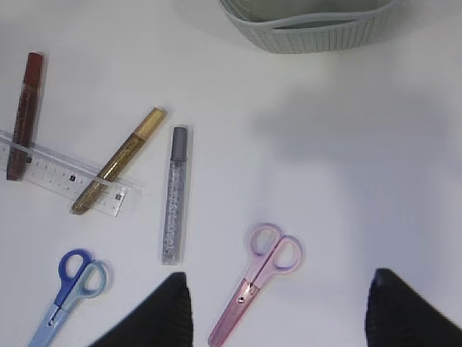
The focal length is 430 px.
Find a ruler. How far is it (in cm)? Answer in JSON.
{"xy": [50, 170], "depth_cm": 42.1}
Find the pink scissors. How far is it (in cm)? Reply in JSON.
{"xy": [264, 266], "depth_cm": 38.8}
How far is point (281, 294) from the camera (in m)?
0.389
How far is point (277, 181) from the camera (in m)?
0.398
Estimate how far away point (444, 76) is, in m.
0.384
